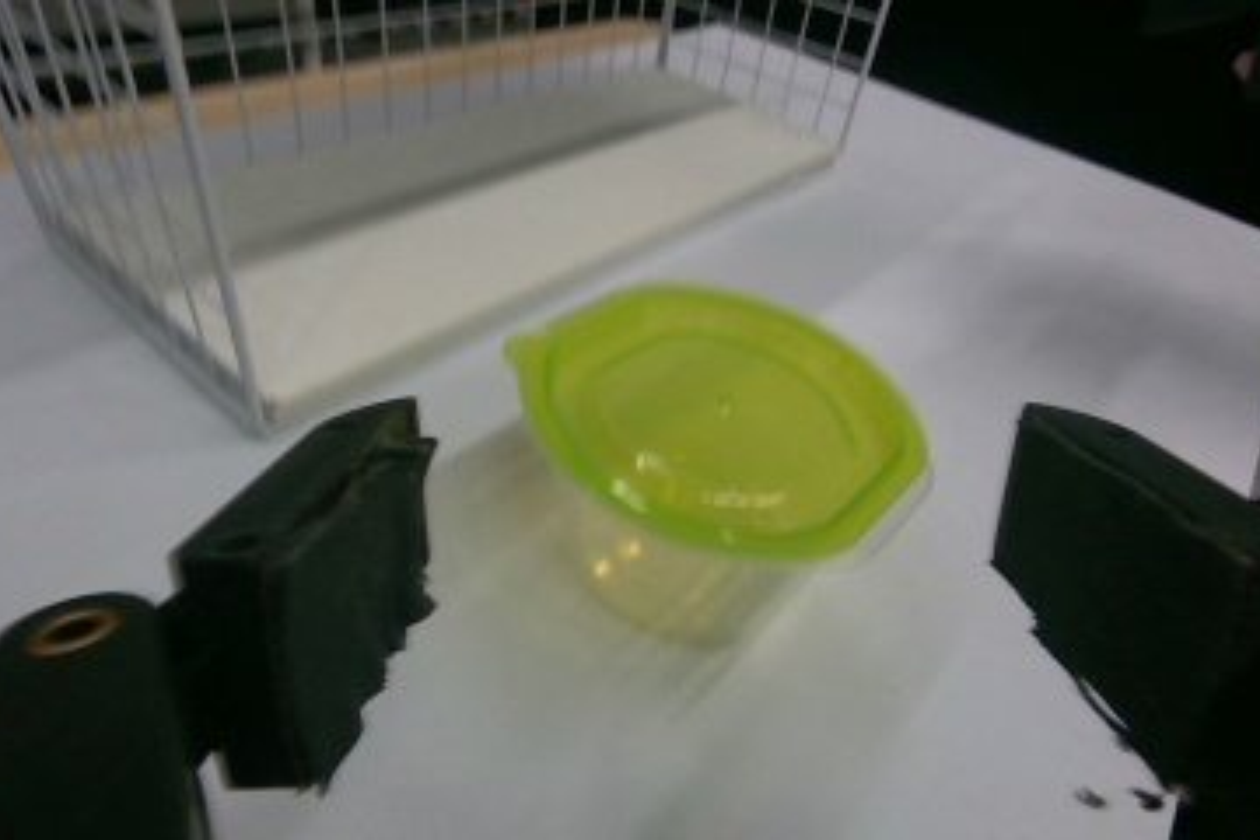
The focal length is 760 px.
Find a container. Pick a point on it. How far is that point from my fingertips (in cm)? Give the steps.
Where the fingertips would meet: pixel (709, 470), depth ≈ 11.4 cm
Container: pixel (729, 432), depth ≈ 19.9 cm
Forward = object depth - fingertip depth = 19.9 - 11.4 = 8.5 cm
Right of the fingertips ≈ 1.3 cm
Down from the fingertips ≈ -0.4 cm
Total distance = √(forward² + right² + down²) = √(8.5² + 1.3² + (-0.4)²) = 8.6 cm
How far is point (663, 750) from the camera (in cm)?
19.3
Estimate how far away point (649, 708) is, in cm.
20.1
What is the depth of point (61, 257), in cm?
30.2
